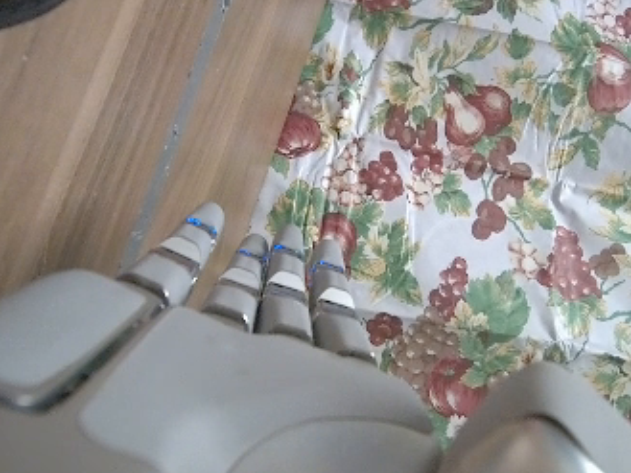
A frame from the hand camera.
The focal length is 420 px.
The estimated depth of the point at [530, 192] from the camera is 51 centimetres.
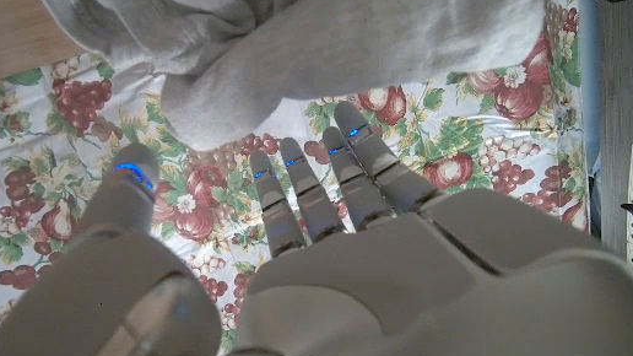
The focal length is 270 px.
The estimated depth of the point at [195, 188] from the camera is 43 centimetres.
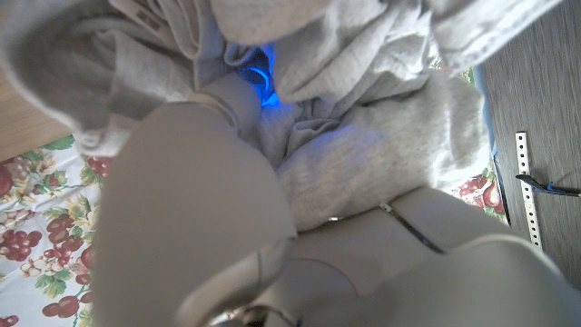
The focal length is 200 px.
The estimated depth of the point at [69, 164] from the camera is 38 centimetres.
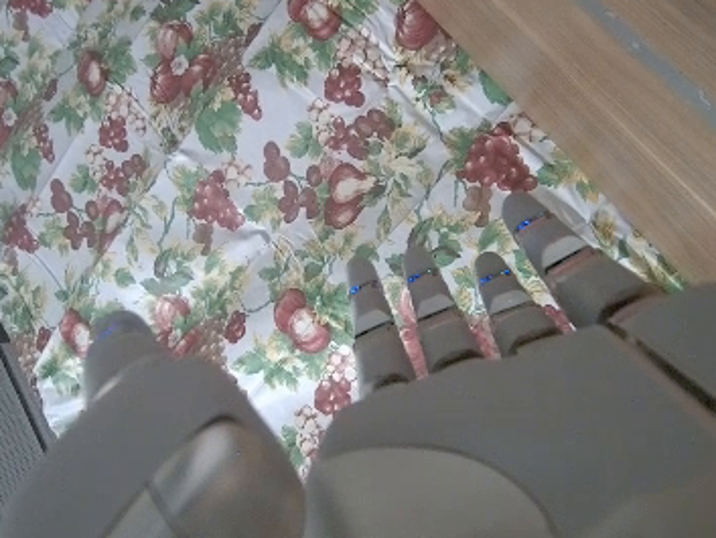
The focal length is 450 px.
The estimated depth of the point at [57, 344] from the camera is 72 centimetres.
